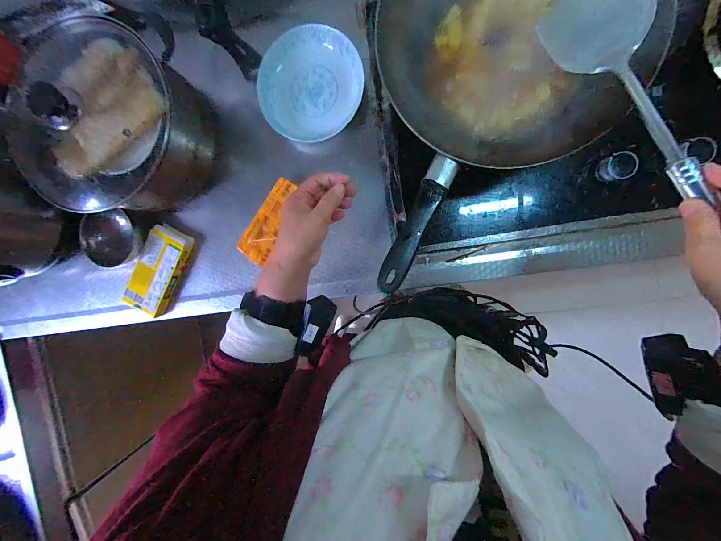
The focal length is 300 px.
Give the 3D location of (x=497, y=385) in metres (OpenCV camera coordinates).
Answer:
(0.141, 0.118, 0.313)

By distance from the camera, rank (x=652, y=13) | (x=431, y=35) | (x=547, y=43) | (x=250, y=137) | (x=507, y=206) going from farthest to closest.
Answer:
(x=250, y=137) > (x=507, y=206) > (x=431, y=35) > (x=547, y=43) > (x=652, y=13)

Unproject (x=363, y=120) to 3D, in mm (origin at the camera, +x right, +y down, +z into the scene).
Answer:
(6, -251, 510)

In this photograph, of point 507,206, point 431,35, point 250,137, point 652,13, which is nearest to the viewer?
point 652,13

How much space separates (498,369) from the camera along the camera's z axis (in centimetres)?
35.1

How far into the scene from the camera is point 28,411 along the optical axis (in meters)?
0.693

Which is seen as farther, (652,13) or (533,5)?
(533,5)

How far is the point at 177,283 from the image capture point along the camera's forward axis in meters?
0.580

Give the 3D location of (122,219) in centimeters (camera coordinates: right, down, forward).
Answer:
(-43.1, -9.2, 55.2)

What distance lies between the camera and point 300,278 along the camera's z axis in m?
0.348

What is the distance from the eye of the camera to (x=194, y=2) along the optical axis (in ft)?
1.278

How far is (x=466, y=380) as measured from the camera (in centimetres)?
28.8

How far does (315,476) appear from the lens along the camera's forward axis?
18.3cm

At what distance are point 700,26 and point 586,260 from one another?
34.8 centimetres

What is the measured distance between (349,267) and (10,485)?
0.927m

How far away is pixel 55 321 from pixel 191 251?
0.397 m

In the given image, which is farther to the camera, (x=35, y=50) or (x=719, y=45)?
(x=35, y=50)

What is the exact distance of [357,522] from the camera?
0.522 feet

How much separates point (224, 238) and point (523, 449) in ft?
1.804

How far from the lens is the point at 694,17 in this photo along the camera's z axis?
41.9cm

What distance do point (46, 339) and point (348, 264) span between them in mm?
745

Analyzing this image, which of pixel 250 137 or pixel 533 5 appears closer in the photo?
pixel 533 5

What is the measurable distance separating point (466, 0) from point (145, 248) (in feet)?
2.069
